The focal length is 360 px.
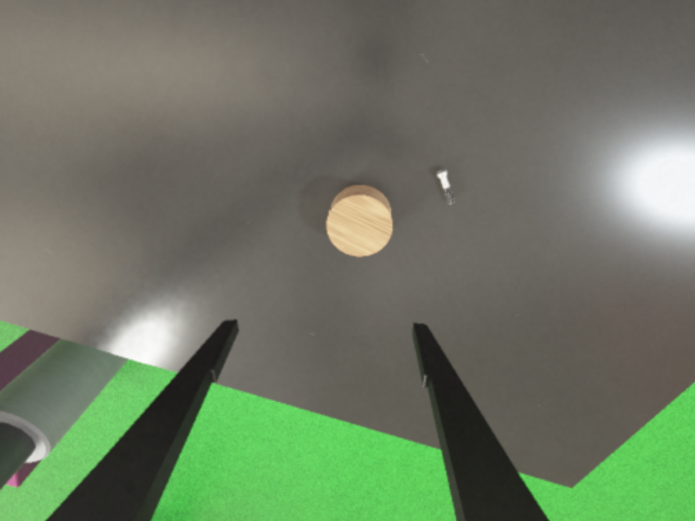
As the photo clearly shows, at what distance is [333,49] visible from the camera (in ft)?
0.76

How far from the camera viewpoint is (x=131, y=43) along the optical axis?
0.777 feet

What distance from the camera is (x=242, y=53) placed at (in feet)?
0.77

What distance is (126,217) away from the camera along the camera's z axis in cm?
29.7

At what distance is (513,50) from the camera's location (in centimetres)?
22.4

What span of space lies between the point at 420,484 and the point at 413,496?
11.4 centimetres

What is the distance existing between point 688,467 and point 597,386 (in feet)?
6.61

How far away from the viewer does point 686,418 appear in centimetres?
149.6

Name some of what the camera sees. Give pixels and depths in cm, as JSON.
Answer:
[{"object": "bolt", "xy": [445, 184], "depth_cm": 26.0}, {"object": "cylinder", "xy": [359, 220], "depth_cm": 25.8}]

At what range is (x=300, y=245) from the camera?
0.30 meters

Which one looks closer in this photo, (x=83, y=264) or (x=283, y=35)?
(x=283, y=35)

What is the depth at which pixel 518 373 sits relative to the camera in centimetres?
34.8

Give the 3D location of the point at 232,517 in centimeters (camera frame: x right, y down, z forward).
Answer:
(-65.7, 147.5, 208.8)

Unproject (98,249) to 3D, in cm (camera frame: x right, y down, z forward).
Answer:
(-21.4, -1.0, 31.3)

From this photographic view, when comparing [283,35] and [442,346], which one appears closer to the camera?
[283,35]

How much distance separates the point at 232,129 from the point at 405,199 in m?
0.14

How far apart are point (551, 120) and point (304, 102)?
16.8 centimetres

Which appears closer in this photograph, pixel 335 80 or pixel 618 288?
pixel 335 80
